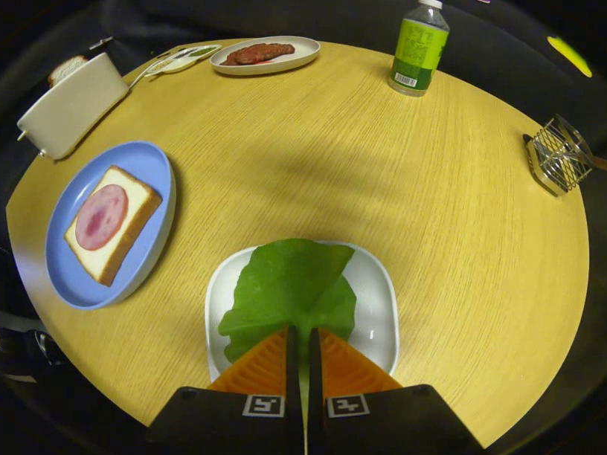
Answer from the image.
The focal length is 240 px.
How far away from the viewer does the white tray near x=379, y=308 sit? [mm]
Roughly 170 mm.
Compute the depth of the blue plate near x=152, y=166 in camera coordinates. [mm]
It's roughly 226 mm from the lens.
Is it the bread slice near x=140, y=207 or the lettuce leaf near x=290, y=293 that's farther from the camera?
I think the bread slice.
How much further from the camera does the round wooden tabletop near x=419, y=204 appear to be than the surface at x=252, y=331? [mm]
Roughly 57 mm.
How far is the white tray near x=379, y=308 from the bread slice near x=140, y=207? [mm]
Somewhere around 232 mm.
